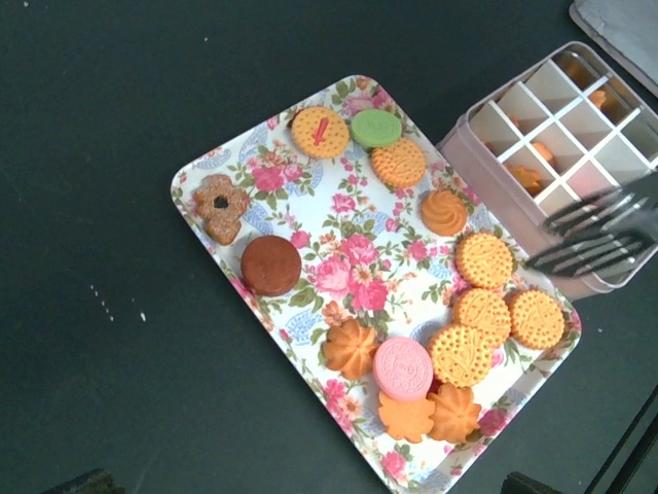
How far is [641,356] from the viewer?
1.296 ft

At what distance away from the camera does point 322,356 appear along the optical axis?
0.324 metres

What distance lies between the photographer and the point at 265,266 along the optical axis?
318 millimetres

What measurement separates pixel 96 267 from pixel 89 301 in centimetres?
2.5

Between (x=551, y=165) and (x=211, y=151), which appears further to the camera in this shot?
(x=551, y=165)

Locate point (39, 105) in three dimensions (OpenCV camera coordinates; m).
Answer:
(-0.227, -0.111, 0.337)

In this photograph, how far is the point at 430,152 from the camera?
397 mm

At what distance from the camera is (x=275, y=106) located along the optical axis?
389 millimetres

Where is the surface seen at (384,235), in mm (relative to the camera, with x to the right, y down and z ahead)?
(44, -10, 369)

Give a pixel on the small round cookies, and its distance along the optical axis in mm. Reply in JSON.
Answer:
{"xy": [461, 356], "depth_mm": 334}

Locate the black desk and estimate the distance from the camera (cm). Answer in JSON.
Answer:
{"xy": [23, 206], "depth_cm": 30.9}

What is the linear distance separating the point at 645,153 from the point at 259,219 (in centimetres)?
36.3

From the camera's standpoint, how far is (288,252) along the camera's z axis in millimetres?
327

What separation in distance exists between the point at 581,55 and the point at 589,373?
11.50 inches

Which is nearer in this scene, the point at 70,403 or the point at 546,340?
the point at 70,403

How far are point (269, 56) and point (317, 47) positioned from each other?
4.8cm

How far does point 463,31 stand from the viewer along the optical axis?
47.6 centimetres

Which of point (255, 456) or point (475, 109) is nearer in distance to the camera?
point (255, 456)

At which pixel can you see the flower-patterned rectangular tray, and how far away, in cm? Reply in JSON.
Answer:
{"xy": [351, 251], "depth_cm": 35.7}

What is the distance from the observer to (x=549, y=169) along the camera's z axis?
37.1 cm
